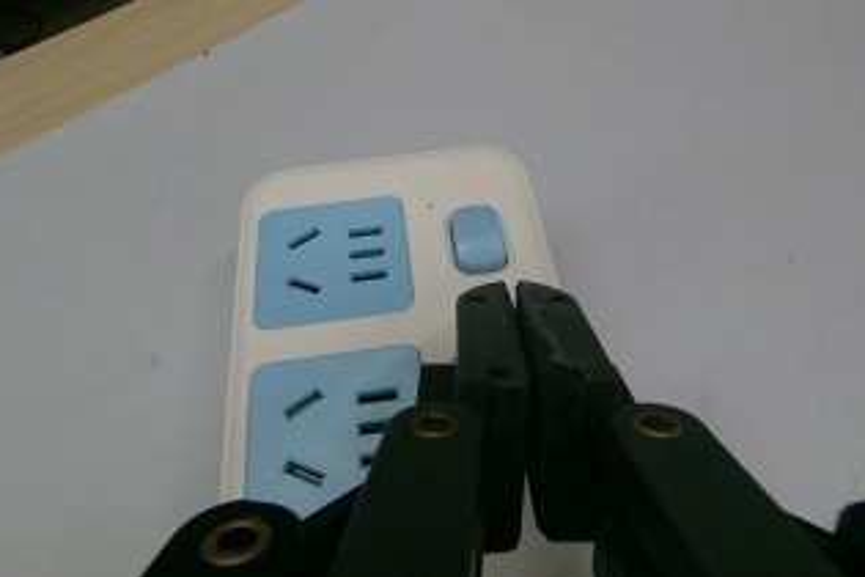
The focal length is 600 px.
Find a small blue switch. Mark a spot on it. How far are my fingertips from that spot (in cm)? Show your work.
Where the fingertips would meet: at (523, 340), depth ≈ 11.2 cm
Small blue switch: at (476, 226), depth ≈ 13.6 cm
Ahead = object depth − fingertip depth = 13.6 − 11.2 = 2.4 cm
Right of the fingertips ≈ -0.8 cm
Down from the fingertips ≈ -2.5 cm
Straight-line distance = √(ahead² + right² + down²) = √(2.4² + (-0.8)² + (-2.5)²) = 3.6 cm
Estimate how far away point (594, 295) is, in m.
0.161
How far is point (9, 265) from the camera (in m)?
0.175
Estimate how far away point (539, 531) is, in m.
0.081
